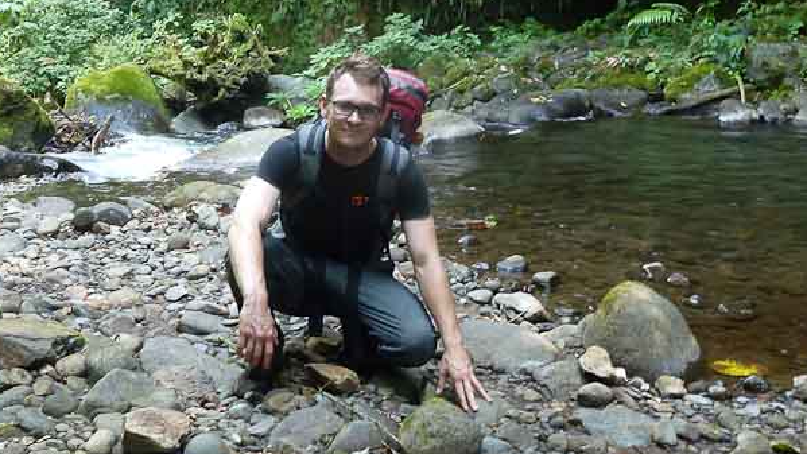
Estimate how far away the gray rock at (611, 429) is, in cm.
296.7
